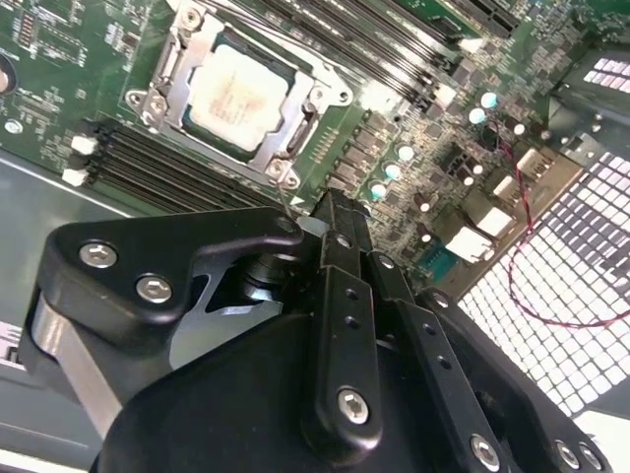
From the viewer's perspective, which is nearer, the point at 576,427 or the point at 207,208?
the point at 576,427

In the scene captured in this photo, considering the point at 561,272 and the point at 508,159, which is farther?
the point at 508,159

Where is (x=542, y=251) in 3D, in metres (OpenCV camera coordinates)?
(0.115, 0.009, 0.193)

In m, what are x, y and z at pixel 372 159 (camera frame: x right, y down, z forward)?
(0.034, -0.043, 0.222)

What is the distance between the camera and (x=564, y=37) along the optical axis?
19.2 centimetres

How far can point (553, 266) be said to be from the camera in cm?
18.4

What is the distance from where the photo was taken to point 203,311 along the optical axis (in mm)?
95

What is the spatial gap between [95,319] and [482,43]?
20.7 cm

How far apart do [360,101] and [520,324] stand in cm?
13.8

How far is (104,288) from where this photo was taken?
65 millimetres

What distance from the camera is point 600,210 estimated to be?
0.574ft

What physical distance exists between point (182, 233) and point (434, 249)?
0.649 feet

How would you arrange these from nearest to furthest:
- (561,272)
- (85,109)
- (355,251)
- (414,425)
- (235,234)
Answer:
(414,425) < (235,234) < (355,251) < (561,272) < (85,109)

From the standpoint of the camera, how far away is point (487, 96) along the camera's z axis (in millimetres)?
198

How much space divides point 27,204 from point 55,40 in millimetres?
86

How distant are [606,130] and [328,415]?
0.674 ft

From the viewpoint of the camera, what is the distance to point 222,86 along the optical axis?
0.193 meters

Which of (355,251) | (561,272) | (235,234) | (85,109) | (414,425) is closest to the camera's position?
(414,425)

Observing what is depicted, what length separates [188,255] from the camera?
8.1cm

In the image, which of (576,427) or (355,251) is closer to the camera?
(576,427)

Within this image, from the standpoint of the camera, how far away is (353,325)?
0.083 m

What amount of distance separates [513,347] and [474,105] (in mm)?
125

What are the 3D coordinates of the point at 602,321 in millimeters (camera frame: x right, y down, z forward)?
(114, 34, 152)
